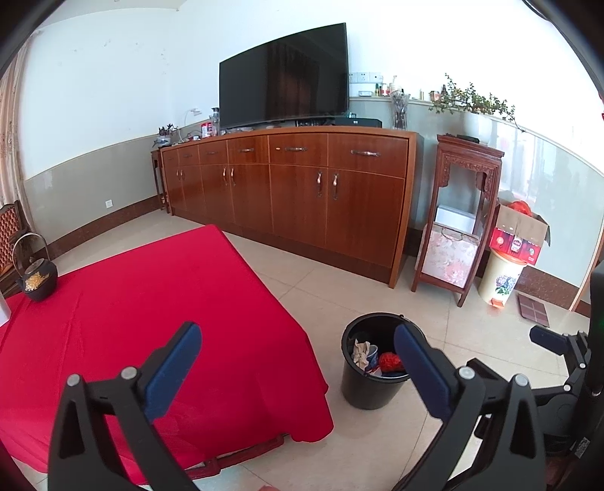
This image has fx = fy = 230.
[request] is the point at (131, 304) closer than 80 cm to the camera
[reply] yes
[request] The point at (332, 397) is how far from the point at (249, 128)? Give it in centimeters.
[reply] ~178.1 cm
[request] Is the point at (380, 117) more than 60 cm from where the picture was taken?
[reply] yes
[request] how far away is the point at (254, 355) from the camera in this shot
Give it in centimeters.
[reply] 29.2 cm from the camera.
